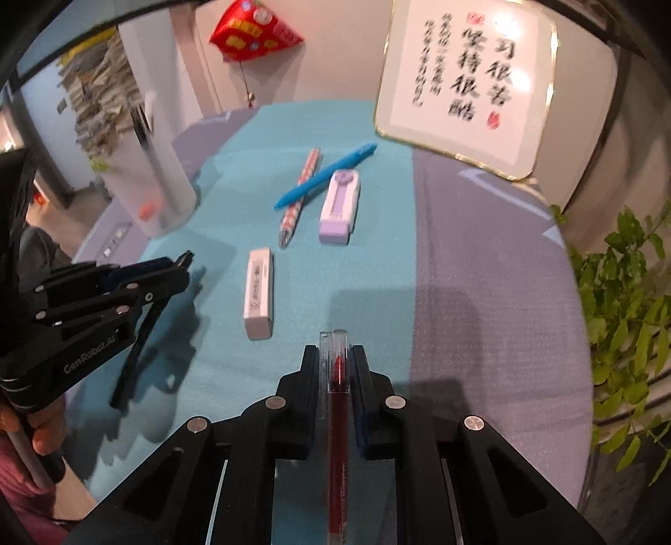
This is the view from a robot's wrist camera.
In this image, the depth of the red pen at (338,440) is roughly 0.094 m.
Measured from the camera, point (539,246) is 0.168 m away.
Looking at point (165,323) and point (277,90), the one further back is point (277,90).
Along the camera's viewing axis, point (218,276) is 0.180 m out.
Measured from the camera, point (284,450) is 0.065 m away.
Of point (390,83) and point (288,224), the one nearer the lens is point (288,224).
